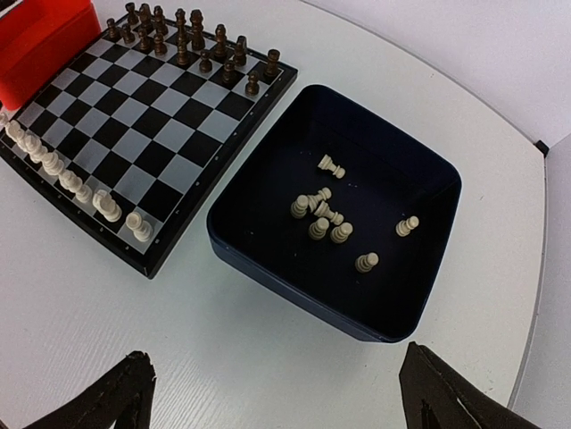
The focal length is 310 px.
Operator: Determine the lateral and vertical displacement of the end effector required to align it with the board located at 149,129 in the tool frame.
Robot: 12.8 cm left and 3.9 cm up.
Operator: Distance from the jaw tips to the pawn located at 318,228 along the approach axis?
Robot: 17.0 cm.
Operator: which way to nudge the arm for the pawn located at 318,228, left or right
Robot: Right.
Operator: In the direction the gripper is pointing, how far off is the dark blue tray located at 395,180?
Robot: 24.2 cm.
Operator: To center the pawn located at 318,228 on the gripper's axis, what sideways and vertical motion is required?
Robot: 3.6 cm right and 3.9 cm down.
